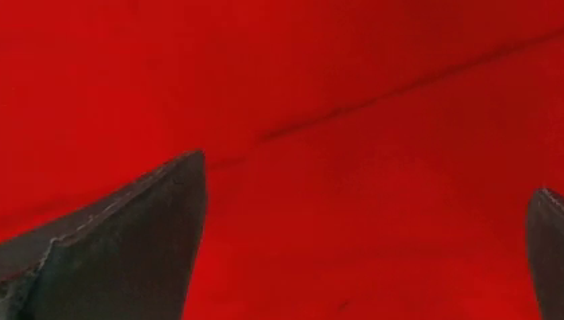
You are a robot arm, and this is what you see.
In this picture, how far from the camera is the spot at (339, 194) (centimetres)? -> around 24.6 cm
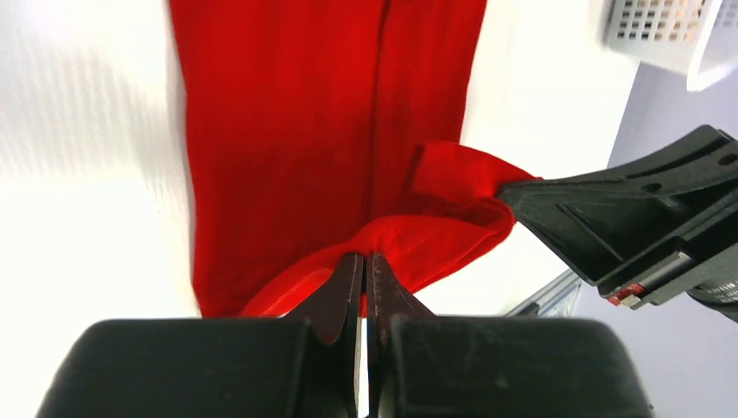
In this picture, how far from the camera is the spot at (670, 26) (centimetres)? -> around 38.7 cm
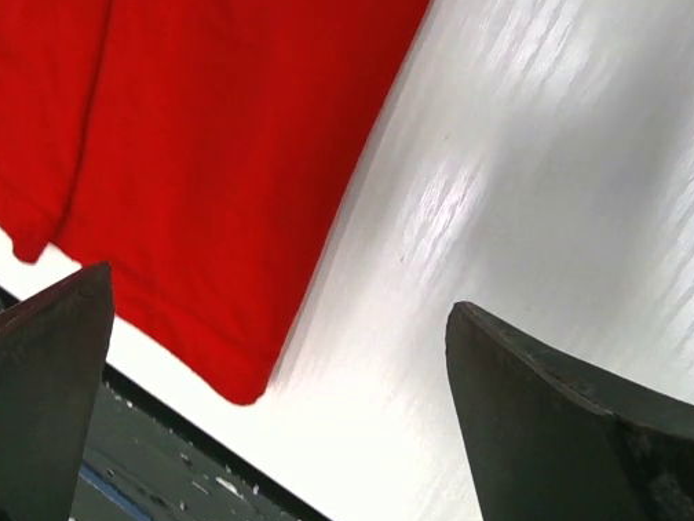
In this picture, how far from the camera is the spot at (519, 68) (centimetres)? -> around 16.0 cm
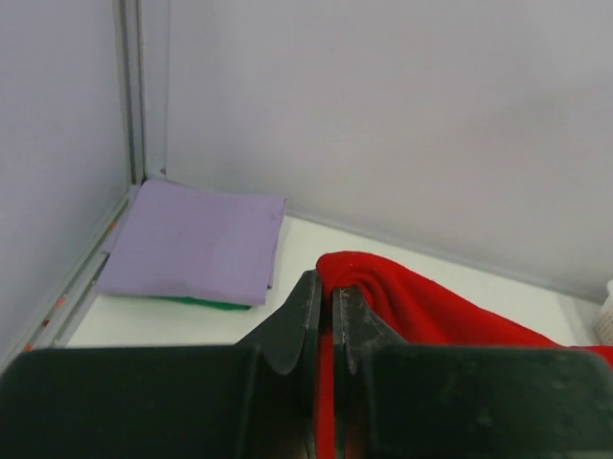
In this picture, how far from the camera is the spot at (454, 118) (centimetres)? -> around 66.7 cm
